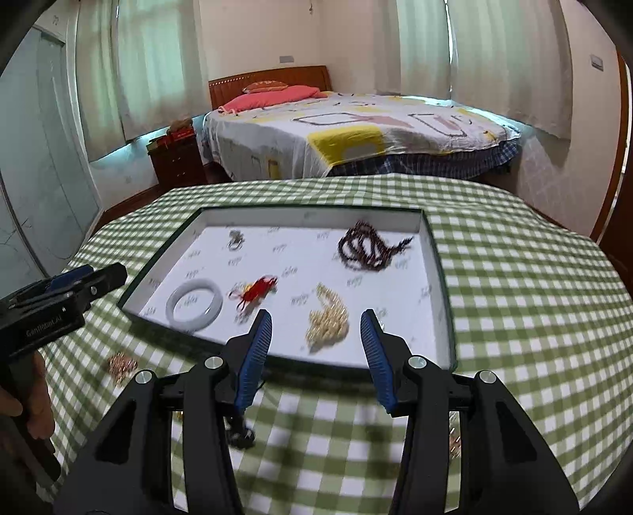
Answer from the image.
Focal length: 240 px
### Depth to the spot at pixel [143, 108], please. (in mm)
1513 mm

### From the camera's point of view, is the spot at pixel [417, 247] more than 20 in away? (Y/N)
N

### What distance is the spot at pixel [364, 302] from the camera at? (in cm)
22.8 cm

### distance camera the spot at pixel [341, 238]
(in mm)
309 mm

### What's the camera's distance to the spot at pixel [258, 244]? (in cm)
31.6 cm

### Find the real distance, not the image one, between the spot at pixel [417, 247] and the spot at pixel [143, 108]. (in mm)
2508 mm

